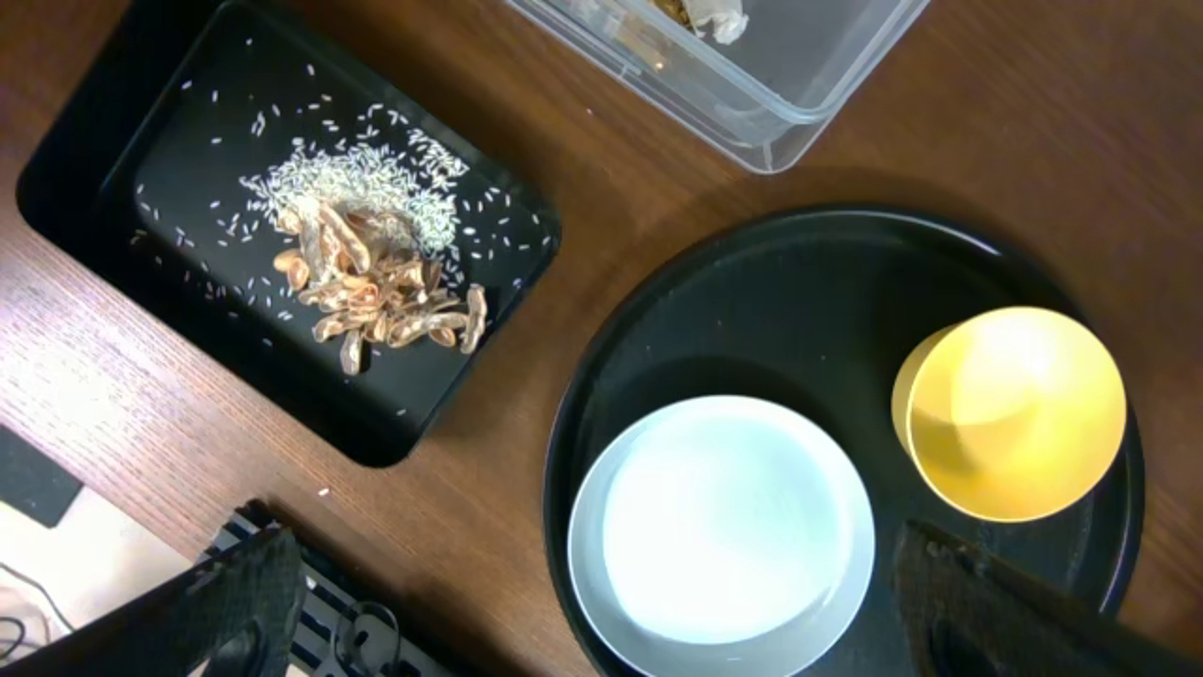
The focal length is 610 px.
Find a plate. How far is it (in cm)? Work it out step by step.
Position in the image: (724, 536)
Edge pixels: (568, 535), (874, 535)
Span in pixels = 874 − 568 = 306 px
Physical span ≈ 18.7 cm
Depth = focal length × physical span / span in pixels = 610 × 18.7 / 306 = 37.3 cm
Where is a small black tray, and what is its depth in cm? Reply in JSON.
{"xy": [113, 188], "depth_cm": 38.0}
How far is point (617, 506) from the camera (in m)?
0.388
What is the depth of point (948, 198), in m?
0.378
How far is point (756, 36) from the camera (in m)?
0.367
